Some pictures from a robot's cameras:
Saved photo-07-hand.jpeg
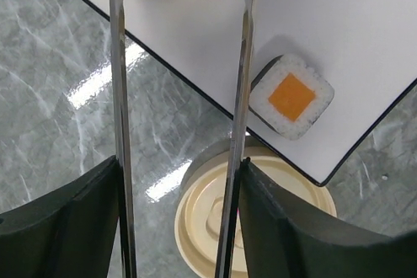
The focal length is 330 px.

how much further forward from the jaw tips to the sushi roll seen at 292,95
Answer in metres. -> 0.053 metres forward.
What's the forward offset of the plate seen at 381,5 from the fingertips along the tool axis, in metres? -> Still 0.099 metres.
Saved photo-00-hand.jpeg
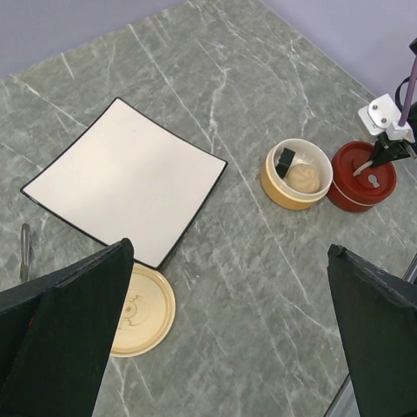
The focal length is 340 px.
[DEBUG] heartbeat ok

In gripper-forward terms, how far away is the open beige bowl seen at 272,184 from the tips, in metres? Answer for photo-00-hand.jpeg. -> Roughly 0.297 metres.
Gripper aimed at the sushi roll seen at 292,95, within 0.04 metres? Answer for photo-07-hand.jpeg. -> no
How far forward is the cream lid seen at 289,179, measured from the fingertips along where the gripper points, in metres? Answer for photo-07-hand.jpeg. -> Close to 0.039 metres.
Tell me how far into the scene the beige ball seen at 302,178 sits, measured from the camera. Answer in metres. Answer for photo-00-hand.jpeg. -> I'd estimate 0.558 metres.
